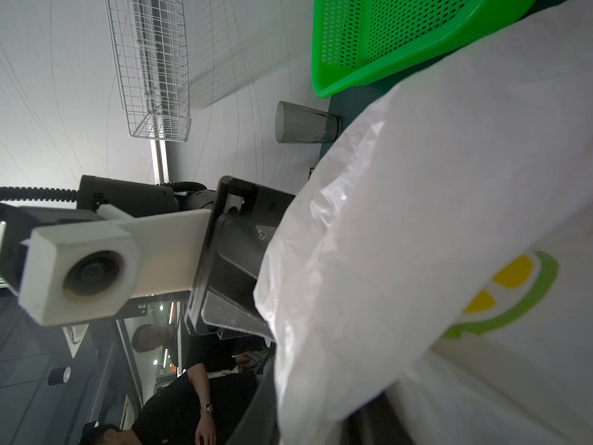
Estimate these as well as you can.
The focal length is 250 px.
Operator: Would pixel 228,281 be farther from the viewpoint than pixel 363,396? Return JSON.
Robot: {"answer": true}
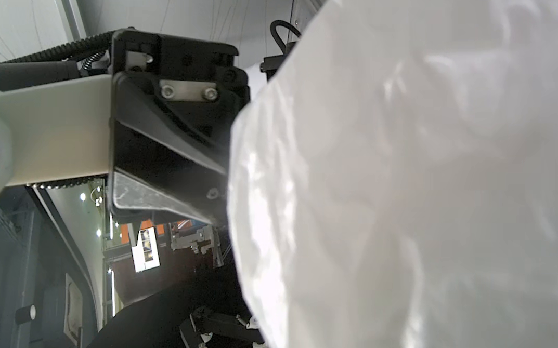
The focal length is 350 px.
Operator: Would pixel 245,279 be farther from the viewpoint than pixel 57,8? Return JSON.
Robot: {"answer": false}
